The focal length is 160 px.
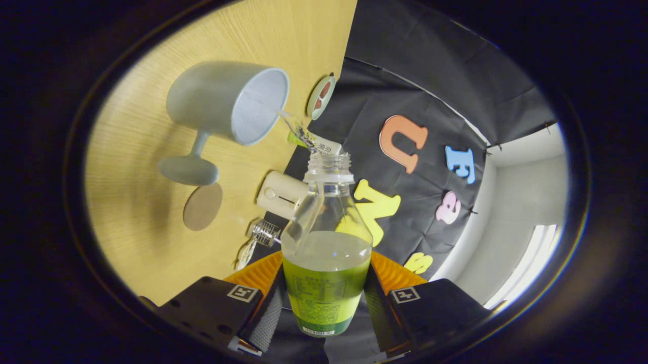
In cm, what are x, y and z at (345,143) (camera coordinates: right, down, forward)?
(8.0, -22.6, 74.1)

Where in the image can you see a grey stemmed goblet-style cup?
(228, 103)

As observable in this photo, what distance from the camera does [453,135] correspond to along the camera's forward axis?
2.652 ft

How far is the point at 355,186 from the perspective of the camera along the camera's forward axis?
2.572 feet

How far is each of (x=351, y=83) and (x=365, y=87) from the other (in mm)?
83

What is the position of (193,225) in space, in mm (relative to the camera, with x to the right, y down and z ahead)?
(-252, 85, 214)

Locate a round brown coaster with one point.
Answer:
(203, 206)

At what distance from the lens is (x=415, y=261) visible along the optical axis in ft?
2.961

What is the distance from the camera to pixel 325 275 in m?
0.084

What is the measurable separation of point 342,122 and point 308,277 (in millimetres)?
760

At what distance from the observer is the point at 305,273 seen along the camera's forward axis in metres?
0.086

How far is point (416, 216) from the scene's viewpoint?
33.60 inches

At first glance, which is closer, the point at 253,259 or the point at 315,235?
the point at 315,235

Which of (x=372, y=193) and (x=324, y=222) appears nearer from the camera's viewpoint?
(x=324, y=222)

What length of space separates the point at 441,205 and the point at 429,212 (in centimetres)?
11.7

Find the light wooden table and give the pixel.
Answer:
(147, 151)

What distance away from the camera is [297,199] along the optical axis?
0.440m

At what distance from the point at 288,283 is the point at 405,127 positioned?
3.006 feet

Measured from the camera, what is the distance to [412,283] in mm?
75

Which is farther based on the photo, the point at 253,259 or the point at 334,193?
the point at 253,259
